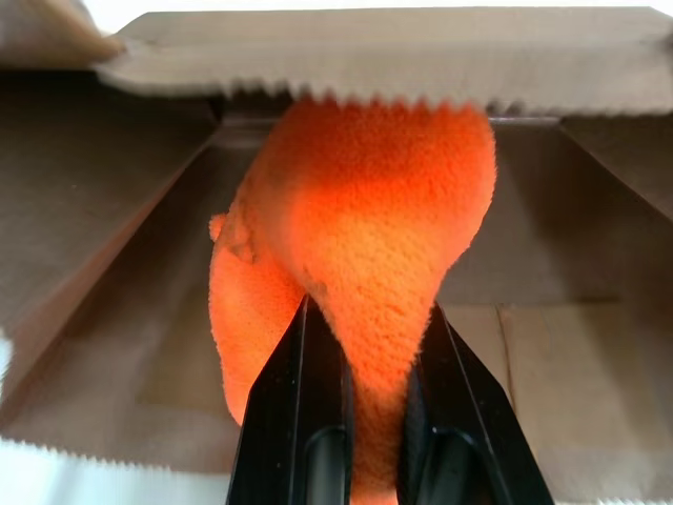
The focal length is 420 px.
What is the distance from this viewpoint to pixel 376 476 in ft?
0.217

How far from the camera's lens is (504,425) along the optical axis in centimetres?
5.8

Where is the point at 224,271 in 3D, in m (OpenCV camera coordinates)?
(-0.026, 0.005, 0.101)

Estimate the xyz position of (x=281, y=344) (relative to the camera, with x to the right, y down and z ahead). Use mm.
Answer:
(-7, 14, 62)

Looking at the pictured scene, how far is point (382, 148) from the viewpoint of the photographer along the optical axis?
0.062 m

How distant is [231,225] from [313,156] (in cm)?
4.2

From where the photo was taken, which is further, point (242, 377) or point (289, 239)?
point (242, 377)

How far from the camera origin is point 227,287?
0.102 meters

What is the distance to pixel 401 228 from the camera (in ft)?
0.197

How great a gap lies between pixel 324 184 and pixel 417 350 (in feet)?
0.093

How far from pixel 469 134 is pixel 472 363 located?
0.035 metres

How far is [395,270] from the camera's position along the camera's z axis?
6.0cm

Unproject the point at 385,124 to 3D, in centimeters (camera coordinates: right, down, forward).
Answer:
(0.8, -1.9, 6.2)

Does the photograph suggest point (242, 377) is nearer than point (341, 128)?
No

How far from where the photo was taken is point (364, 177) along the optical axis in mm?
61

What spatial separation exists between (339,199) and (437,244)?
0.016 metres

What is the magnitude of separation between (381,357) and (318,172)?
2.9cm

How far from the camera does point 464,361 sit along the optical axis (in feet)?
0.201

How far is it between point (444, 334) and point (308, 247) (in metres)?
0.025

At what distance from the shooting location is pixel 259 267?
0.093 metres
